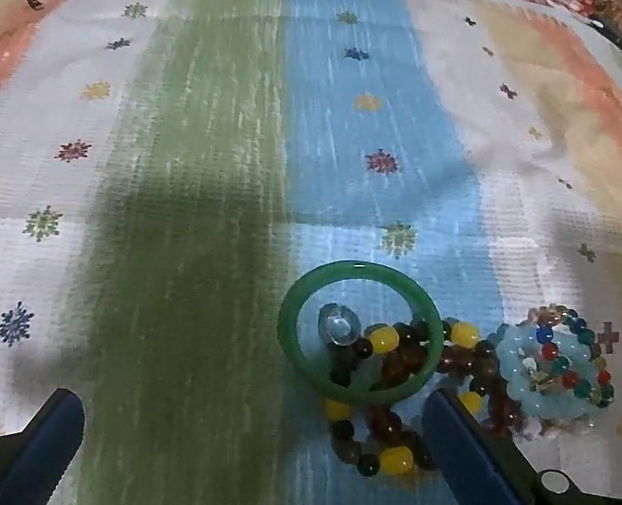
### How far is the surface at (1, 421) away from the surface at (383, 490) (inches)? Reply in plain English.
Around 6.8 in.

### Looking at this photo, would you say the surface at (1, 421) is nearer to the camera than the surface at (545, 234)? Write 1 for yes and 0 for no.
1

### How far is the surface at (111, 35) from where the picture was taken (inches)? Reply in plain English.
11.4 in or so.

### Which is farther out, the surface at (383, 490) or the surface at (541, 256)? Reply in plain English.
The surface at (541, 256) is deeper.

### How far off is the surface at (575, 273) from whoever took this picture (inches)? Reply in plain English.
Its depth is about 9.2 in.

